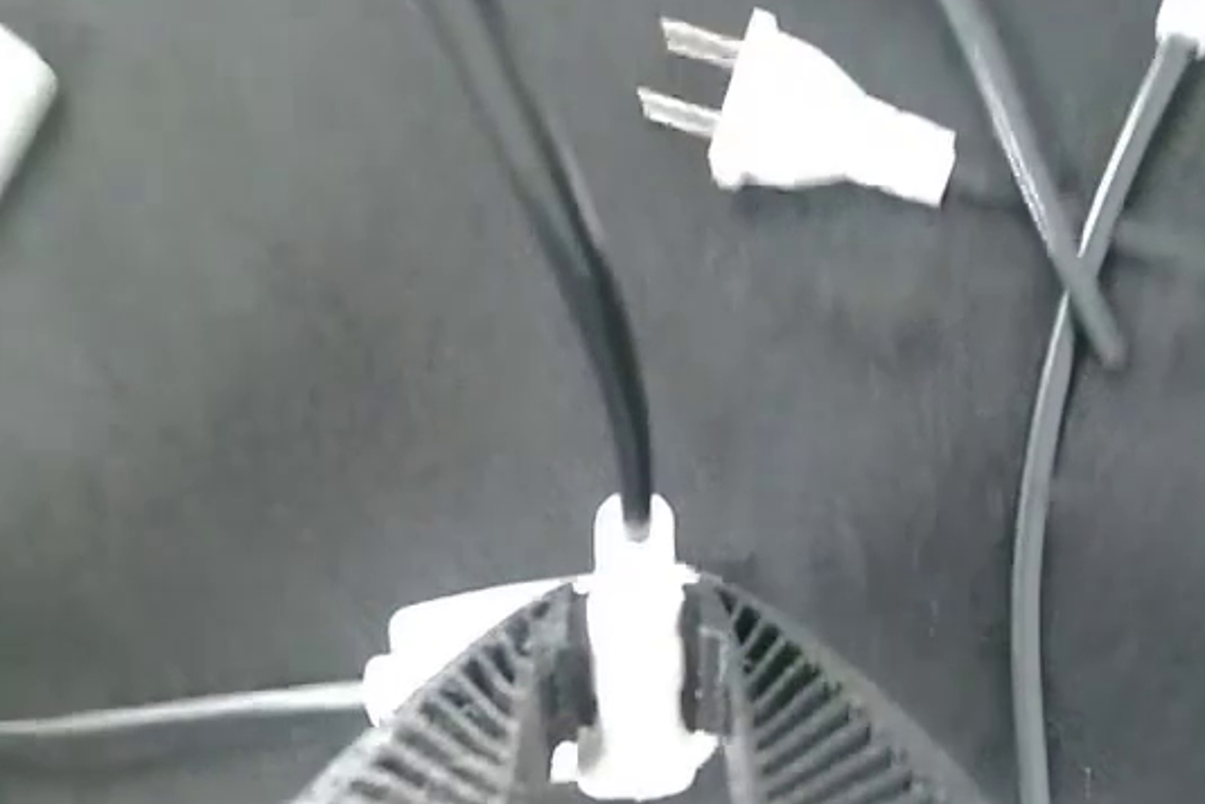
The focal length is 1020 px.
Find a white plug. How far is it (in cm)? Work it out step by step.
Location: (795, 125)
Endpoints: (754, 183), (833, 62)
Span in the image = sqrt((833 - 754)^2 + (183 - 62)^2) = 145 px
Actual span: about 2.3 cm
Distance = focal length * actual span / span in the image = 1020 * 2.3 / 145 = 16.2 cm
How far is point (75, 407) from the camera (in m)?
0.193
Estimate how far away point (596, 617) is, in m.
0.124
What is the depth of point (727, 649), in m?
0.116
